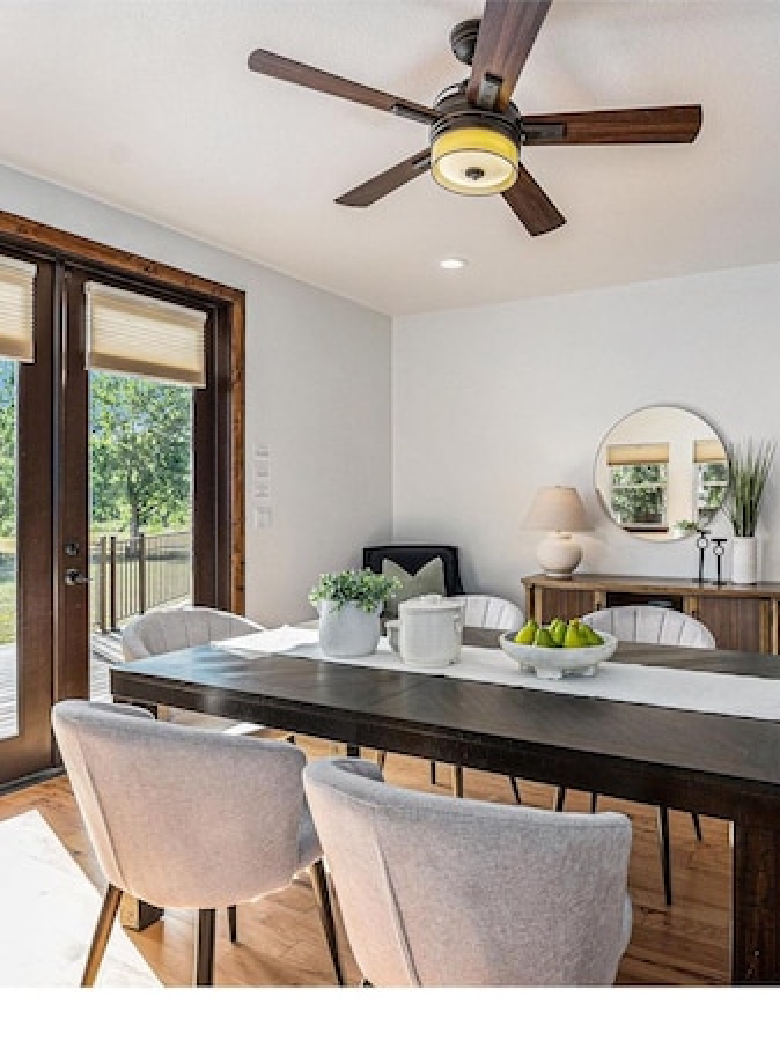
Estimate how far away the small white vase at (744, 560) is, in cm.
390.0
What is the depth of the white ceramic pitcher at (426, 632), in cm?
201.0
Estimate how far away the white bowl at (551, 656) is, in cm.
183.6
